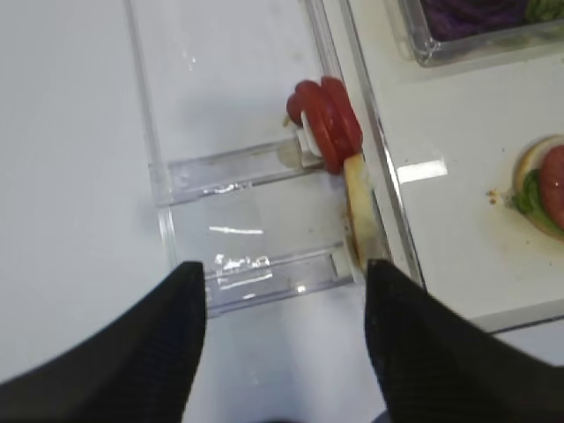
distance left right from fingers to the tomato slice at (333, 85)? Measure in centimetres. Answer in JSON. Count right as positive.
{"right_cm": 4}

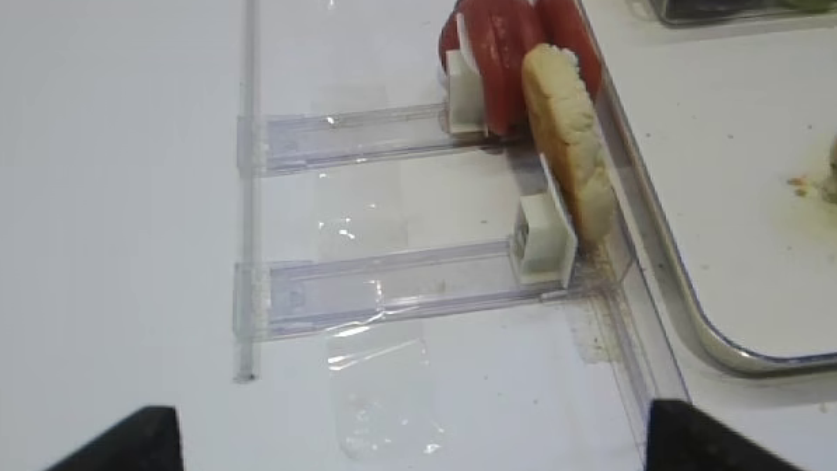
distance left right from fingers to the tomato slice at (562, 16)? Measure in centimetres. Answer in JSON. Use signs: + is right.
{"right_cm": 8}

